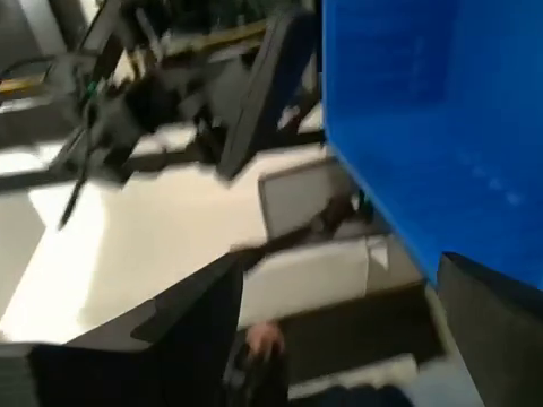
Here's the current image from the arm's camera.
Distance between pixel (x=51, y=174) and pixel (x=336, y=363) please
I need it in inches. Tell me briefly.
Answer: Measured in 3D, the distance from pixel (x=51, y=174) to pixel (x=336, y=363) is 81.3 in.
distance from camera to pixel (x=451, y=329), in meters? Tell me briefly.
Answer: Pixel (x=451, y=329) lies at roughly 0.091 m from the camera.
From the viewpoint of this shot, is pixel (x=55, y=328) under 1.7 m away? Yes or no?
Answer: No.
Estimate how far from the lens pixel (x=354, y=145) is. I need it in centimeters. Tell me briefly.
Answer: The depth of pixel (x=354, y=145) is 54.1 cm.
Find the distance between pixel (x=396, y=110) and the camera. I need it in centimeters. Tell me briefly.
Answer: Measured from the camera, pixel (x=396, y=110) is 57.5 cm away.
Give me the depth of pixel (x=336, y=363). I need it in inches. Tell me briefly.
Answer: Measured from the camera, pixel (x=336, y=363) is 90.8 in away.
